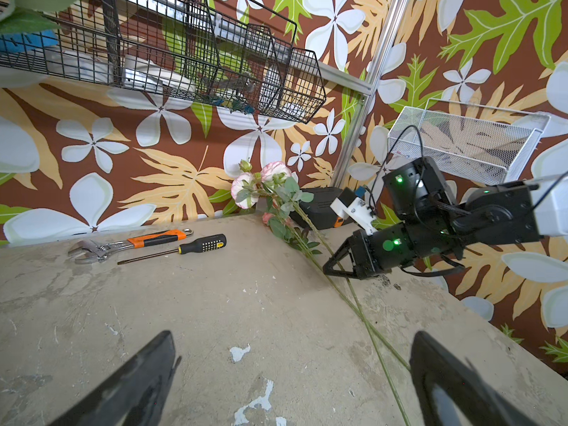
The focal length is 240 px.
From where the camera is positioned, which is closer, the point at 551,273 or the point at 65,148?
the point at 65,148

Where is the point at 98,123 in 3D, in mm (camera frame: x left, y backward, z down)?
(321, -426, -146)

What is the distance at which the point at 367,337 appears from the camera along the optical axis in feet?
1.397

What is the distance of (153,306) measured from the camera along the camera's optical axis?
1.230ft

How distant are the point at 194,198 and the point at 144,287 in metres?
0.252

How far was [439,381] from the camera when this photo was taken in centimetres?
7.6

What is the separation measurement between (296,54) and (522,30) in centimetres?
48.8

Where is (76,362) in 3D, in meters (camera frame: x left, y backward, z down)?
(0.245, -0.292, 0.165)

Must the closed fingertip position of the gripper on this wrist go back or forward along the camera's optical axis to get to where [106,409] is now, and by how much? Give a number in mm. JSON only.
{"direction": "back", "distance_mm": 32}

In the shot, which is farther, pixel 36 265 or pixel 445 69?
pixel 445 69

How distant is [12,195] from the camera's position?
1.333 feet

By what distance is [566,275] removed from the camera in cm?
48.0

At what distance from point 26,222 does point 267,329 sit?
0.455 metres

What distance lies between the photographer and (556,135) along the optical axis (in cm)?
46.6

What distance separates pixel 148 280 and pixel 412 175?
1.454ft

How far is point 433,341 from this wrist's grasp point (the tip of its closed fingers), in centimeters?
5.2

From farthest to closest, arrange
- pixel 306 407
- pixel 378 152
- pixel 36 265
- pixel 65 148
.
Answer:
1. pixel 378 152
2. pixel 65 148
3. pixel 36 265
4. pixel 306 407

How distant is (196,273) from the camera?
1.473 ft

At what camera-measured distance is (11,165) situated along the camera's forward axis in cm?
38.8

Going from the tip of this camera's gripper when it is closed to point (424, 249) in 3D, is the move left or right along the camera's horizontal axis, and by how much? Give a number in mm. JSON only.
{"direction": "right", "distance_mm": 190}

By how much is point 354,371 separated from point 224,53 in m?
0.583

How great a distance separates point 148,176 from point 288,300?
0.377m

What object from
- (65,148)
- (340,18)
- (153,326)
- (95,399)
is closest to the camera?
(95,399)

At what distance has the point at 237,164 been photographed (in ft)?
2.068

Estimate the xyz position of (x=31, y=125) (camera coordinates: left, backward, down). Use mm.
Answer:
(387, -379, -126)

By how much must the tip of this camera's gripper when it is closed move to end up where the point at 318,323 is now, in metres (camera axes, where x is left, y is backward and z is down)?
(-0.058, -0.327, 0.135)

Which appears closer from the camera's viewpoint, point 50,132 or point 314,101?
point 50,132
